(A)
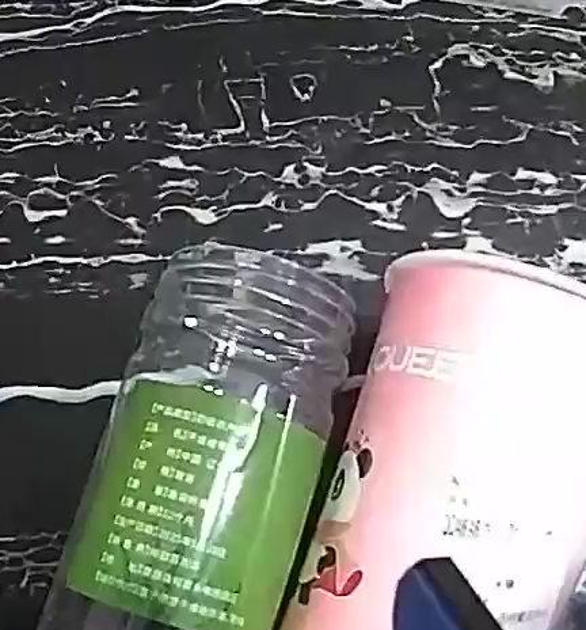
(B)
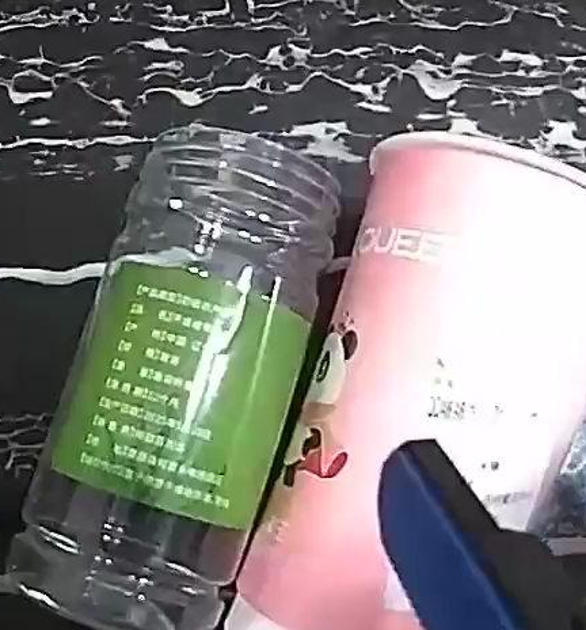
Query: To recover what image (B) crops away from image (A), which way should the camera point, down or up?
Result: Up
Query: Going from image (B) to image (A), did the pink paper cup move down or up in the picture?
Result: Down
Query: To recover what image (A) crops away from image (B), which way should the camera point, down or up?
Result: Down
